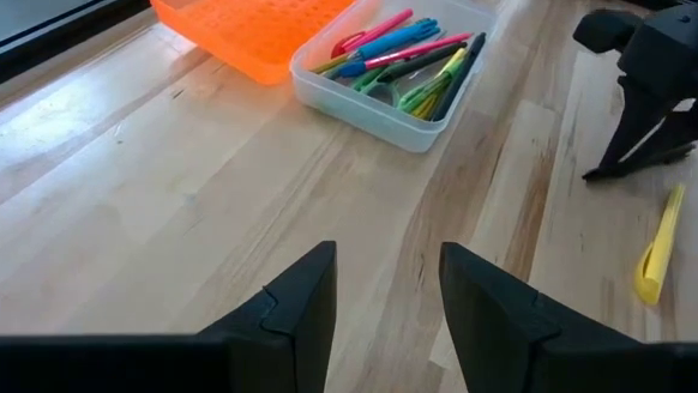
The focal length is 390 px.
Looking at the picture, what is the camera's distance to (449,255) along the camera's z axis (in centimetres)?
9.8

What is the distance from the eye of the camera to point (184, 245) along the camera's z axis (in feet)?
0.78

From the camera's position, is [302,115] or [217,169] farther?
[302,115]

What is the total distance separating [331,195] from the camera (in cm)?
27.5

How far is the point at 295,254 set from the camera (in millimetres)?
244

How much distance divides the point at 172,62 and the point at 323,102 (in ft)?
0.47

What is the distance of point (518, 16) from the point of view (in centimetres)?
48.6

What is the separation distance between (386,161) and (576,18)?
15.86 inches

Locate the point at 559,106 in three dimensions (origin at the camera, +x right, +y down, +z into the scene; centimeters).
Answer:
(21.0, -9.0, 37.9)

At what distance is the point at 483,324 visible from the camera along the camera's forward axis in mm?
77

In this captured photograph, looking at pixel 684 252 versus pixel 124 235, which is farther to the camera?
pixel 684 252

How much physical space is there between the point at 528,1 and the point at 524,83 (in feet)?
0.66

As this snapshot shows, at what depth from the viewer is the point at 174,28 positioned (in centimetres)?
32.3

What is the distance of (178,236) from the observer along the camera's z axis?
24.2cm

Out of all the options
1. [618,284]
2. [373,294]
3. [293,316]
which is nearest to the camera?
[293,316]

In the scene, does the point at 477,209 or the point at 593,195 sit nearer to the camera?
the point at 477,209

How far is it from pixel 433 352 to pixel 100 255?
0.656 ft

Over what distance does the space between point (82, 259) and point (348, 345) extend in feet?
0.53

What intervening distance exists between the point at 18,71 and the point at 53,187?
128 mm

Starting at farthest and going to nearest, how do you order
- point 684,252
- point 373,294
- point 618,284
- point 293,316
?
point 684,252
point 618,284
point 373,294
point 293,316

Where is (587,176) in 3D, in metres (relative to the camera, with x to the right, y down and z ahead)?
(0.200, -0.017, 0.318)

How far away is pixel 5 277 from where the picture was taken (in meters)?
0.21

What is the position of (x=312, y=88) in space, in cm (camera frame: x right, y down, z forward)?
(-2.8, -8.3, 29.9)
